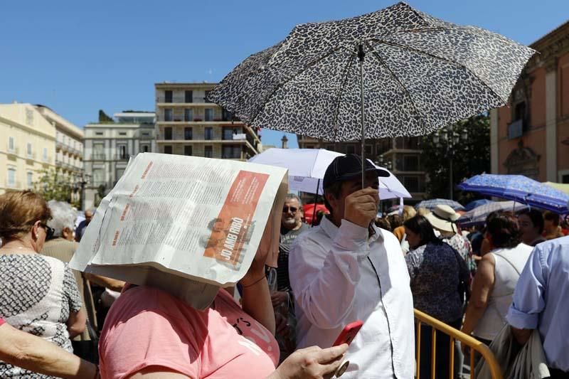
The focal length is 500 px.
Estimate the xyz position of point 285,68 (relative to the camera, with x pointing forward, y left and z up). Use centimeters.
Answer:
(250, -1, 60)

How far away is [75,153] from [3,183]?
25.8 meters

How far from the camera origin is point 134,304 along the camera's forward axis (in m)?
1.26

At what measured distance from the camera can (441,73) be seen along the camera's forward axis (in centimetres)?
280

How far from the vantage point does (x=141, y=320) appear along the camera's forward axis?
3.98 feet

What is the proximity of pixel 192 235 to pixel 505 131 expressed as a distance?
33263 millimetres

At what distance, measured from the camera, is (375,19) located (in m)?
2.21

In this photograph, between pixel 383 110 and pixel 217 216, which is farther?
pixel 383 110

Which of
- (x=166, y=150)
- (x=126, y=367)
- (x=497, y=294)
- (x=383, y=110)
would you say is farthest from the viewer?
(x=166, y=150)

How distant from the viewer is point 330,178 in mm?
2328

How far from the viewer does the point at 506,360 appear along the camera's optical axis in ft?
9.02

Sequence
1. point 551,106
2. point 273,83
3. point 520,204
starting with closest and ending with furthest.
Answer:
1. point 273,83
2. point 520,204
3. point 551,106

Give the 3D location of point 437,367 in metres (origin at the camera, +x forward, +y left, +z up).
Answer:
(4.43, -1.34, -1.56)

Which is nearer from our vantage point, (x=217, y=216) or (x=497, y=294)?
(x=217, y=216)

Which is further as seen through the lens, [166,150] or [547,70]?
[166,150]

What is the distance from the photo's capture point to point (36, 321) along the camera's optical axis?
2693 millimetres

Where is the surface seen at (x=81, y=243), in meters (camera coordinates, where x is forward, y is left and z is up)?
(1.31, 0.53, -0.14)

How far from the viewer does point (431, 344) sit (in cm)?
406

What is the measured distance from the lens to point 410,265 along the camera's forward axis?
5.03 m

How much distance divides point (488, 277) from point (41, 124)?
6622 cm

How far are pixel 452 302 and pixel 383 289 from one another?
317cm

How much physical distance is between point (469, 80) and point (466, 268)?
3011 mm

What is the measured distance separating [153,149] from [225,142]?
12.2 m
